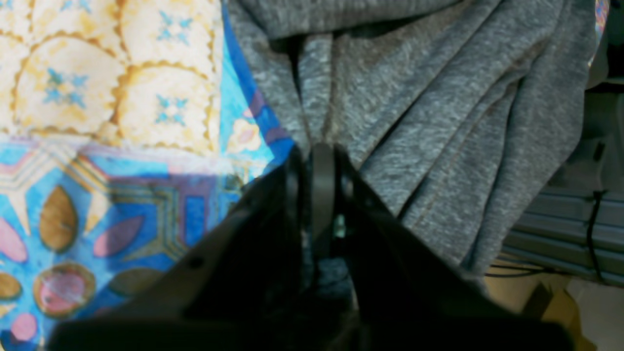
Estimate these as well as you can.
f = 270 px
Measured from the camera, pixel <104, 192> is 0.074 m away.
The depth of pixel <163, 290> is 0.054 m.
The depth of pixel <136, 187> is 0.078 m.
The image puts pixel <453, 296> at a depth of 0.055 m.
The distance from pixel <136, 187> to pixel <104, 192> is 0.008 m.
Going straight from pixel <163, 290> to pixel <453, 296> covers 0.060 m.
